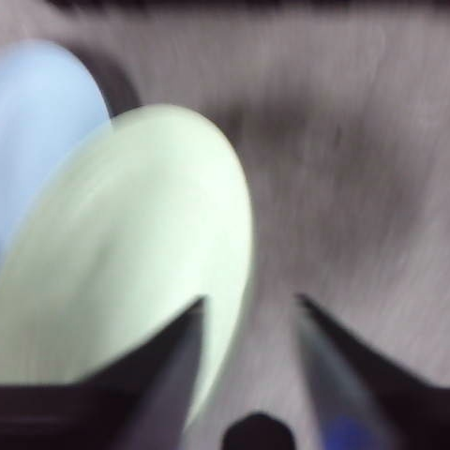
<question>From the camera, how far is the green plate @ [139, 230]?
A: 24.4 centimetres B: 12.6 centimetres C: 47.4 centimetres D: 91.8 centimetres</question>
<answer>A</answer>
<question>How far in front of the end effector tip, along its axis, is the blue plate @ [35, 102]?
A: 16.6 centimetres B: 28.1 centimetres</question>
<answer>B</answer>
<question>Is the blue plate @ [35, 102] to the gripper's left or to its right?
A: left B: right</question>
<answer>A</answer>
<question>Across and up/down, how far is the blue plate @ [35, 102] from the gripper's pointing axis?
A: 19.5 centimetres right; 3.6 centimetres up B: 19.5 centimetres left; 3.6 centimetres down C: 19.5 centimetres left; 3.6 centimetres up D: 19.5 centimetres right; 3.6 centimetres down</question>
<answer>C</answer>
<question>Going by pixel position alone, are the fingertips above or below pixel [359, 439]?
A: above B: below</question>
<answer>A</answer>
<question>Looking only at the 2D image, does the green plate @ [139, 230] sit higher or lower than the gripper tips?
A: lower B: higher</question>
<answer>B</answer>
